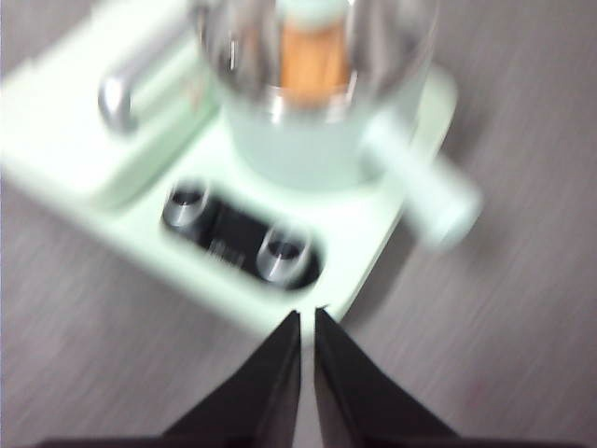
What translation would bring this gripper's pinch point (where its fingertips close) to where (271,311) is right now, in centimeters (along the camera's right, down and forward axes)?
(-2.4, 2.9, 15.7)

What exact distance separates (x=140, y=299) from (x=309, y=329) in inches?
6.38

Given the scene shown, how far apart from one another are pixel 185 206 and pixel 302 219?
0.285 ft

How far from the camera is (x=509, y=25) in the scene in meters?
0.533

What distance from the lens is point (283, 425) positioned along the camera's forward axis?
3.50 inches

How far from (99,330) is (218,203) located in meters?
0.141

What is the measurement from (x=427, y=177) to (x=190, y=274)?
0.173 meters

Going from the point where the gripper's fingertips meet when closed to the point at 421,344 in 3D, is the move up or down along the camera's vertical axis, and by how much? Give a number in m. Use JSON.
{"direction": "down", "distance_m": 0.062}

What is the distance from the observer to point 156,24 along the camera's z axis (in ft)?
1.331

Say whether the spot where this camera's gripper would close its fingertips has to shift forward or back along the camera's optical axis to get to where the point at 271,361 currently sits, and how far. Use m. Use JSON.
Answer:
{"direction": "back", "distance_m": 0.033}

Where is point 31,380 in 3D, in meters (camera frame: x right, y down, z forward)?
(-0.209, 0.120, 0.320)

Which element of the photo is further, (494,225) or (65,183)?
(494,225)

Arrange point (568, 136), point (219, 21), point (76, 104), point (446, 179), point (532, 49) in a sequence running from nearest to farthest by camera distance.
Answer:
point (446, 179)
point (219, 21)
point (76, 104)
point (568, 136)
point (532, 49)

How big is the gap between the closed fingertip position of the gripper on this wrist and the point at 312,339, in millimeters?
189

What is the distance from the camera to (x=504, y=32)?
52.6cm

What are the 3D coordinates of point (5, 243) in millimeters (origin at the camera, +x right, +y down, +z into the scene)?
(-280, 19, 393)

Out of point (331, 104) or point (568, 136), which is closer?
point (331, 104)

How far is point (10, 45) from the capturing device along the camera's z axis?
581 mm

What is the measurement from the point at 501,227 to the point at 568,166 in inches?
4.07

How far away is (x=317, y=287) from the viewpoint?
11.34 inches

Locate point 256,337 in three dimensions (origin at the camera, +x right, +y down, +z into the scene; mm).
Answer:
(-38, 90, 329)

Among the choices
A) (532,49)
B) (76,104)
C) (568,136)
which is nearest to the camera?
(76,104)

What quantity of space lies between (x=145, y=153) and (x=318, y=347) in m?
0.275

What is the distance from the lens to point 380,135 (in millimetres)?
269

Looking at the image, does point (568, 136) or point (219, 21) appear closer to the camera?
point (219, 21)

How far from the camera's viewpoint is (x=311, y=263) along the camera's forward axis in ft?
0.975

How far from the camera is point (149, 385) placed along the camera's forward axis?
0.313 metres
